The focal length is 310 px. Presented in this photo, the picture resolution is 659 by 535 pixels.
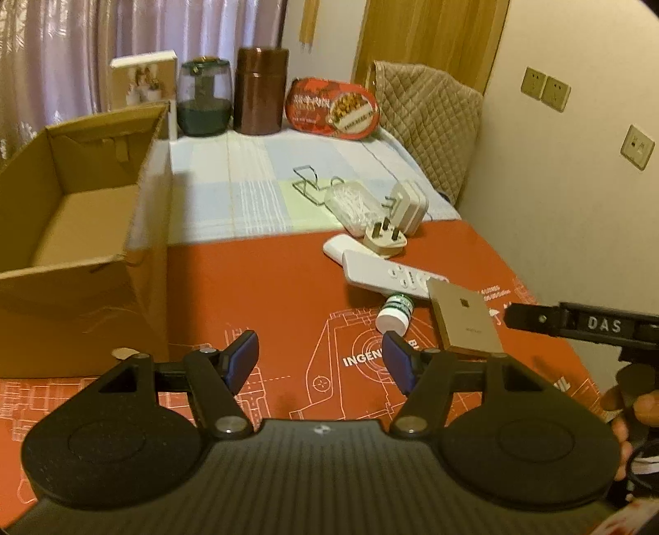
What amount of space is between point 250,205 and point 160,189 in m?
0.147

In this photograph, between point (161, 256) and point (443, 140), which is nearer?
point (161, 256)

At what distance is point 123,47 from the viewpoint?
3.008ft

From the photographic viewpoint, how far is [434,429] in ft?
0.191

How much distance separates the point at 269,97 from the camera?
57.2 cm

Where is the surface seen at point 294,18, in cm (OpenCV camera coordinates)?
(-11.6, -102.1, 98.9)

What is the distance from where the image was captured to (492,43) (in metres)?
0.704

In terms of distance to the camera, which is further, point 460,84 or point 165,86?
point 460,84

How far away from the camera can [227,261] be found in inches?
13.36

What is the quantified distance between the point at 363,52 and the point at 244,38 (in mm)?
880

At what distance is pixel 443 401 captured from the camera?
0.225 feet

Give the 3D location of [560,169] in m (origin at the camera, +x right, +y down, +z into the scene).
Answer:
(0.686, -0.266, 0.661)

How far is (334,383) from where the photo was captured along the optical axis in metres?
0.252

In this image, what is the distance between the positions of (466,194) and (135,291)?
43.98 inches

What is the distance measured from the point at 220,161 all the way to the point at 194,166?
1.92 inches

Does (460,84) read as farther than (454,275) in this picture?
Yes

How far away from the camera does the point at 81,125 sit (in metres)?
0.317

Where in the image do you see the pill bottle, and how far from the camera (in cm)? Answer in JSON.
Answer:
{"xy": [394, 313], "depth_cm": 27.9}
